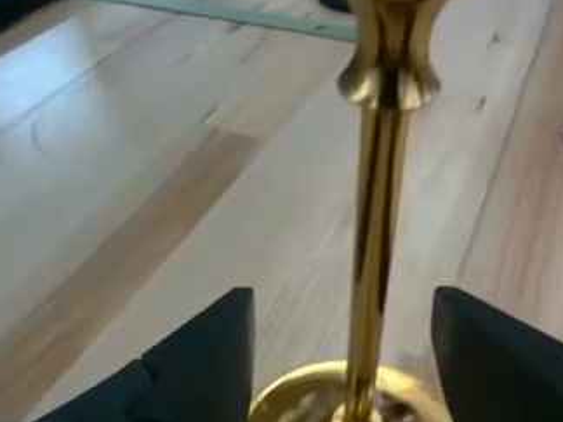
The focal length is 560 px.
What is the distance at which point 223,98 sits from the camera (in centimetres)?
29.7

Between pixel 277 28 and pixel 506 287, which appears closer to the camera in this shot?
pixel 506 287

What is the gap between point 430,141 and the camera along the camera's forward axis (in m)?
0.259

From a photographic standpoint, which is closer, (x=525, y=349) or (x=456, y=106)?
(x=525, y=349)

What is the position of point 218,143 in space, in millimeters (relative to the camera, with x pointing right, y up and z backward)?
(-30, 32, -266)

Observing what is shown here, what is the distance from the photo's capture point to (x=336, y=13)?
37.4 centimetres

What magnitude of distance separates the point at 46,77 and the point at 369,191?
0.300 metres

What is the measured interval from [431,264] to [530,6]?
25.3 cm

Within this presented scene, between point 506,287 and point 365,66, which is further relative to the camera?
point 506,287

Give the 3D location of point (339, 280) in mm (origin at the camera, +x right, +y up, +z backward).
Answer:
(21, -25, -199)

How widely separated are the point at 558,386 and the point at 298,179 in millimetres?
182

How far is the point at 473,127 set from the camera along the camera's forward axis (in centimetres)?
26.6

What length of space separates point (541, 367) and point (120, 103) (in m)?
0.268

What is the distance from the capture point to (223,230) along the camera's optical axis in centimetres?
22.1

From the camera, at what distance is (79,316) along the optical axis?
0.193 m

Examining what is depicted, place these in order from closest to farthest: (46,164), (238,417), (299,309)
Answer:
(238,417) → (299,309) → (46,164)

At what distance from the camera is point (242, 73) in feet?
1.035

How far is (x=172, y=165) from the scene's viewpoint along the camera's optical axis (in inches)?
10.04

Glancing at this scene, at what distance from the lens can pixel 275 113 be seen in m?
0.284

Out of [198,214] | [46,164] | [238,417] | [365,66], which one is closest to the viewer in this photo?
[365,66]

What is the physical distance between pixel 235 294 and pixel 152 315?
0.098 metres

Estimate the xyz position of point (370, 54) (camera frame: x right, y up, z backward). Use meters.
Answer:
(0.010, 0.017, -0.061)

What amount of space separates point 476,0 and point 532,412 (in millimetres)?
365
